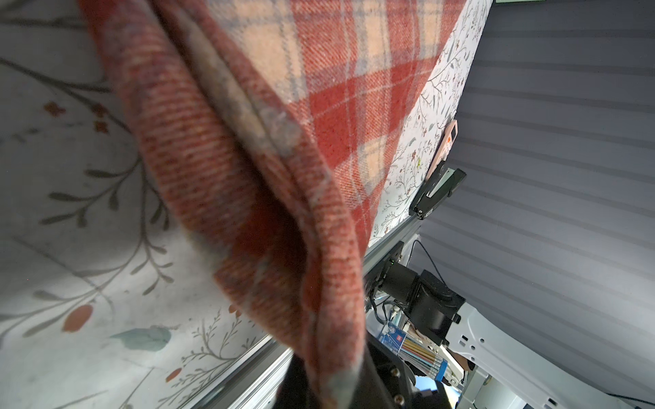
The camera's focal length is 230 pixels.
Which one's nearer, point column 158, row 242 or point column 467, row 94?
point column 158, row 242
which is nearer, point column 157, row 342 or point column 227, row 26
point column 227, row 26
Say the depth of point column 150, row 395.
around 13 centimeters
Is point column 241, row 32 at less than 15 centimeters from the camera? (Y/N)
Y
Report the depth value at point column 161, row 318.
around 12 centimeters
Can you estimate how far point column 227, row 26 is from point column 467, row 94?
around 65 centimeters
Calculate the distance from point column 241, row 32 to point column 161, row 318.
around 13 centimeters
